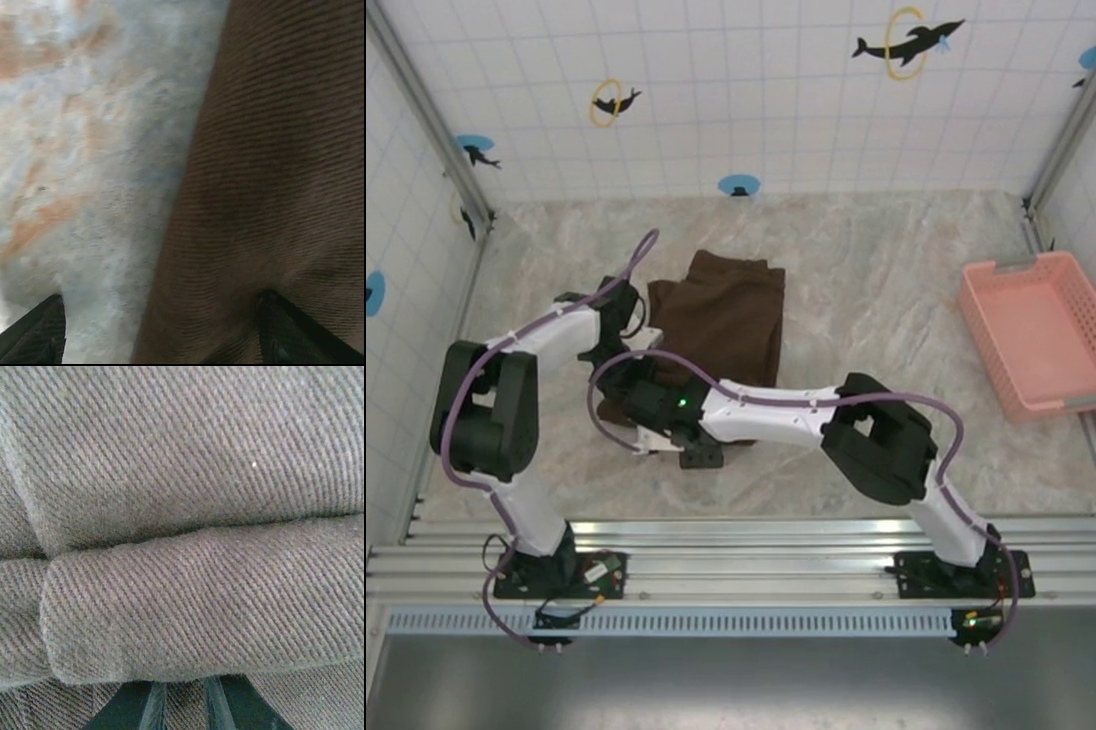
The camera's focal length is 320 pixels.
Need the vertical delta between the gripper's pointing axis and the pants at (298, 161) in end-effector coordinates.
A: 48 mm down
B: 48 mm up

B: 48 mm up

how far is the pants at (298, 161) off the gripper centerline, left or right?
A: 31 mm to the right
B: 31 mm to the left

A: 31 mm to the right

